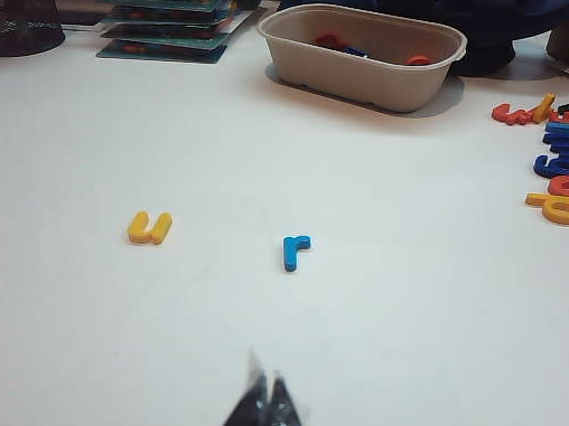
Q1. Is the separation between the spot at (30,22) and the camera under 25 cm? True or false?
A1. false

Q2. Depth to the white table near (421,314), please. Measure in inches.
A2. approx. 10.4 in

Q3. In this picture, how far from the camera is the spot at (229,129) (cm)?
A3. approx. 42.1 cm

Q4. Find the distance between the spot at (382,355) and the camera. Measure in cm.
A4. approx. 24.7 cm

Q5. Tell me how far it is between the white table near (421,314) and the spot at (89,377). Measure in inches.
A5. approx. 6.4 in

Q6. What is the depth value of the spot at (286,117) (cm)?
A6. approx. 43.5 cm

